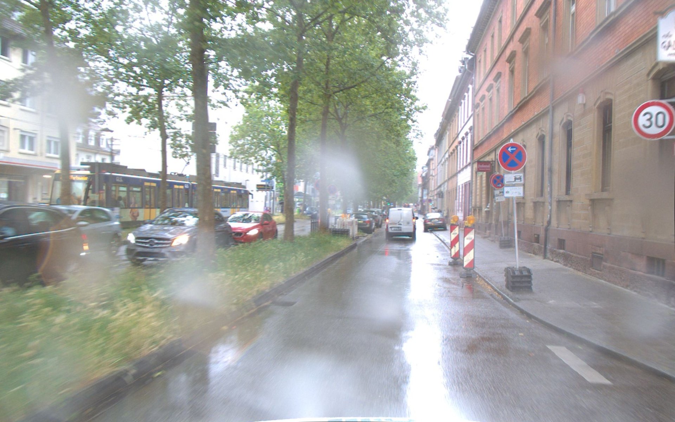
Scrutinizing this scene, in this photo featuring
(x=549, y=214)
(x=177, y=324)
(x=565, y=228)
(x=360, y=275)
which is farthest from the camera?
(x=549, y=214)

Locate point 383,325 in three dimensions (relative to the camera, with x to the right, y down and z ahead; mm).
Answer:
(570, 1567, 7946)

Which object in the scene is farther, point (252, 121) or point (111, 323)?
point (252, 121)

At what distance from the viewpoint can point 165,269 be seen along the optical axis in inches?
455

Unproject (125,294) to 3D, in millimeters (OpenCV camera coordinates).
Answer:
(-2752, 1046, 7170)

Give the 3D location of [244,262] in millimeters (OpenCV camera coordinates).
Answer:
(-2278, 1224, 13180)

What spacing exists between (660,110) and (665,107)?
0.08 metres

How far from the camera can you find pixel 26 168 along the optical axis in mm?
37835

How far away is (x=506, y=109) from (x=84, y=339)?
23877 mm

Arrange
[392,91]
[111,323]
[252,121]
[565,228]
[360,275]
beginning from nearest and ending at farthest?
[111,323], [360,275], [565,228], [392,91], [252,121]

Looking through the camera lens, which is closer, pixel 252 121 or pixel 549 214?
pixel 549 214

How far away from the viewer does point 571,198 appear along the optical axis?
15267 millimetres

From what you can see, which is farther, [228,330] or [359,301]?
[359,301]

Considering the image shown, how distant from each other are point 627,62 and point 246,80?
6.32 metres

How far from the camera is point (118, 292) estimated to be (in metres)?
7.58

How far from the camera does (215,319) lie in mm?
7541

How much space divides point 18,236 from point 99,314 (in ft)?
12.1

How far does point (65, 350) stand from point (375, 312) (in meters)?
5.07

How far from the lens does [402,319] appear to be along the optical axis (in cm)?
844

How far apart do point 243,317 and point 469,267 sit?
7.96 metres

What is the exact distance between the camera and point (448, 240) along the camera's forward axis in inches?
725

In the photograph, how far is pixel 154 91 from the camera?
25.3 metres

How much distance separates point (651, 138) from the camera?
888 cm
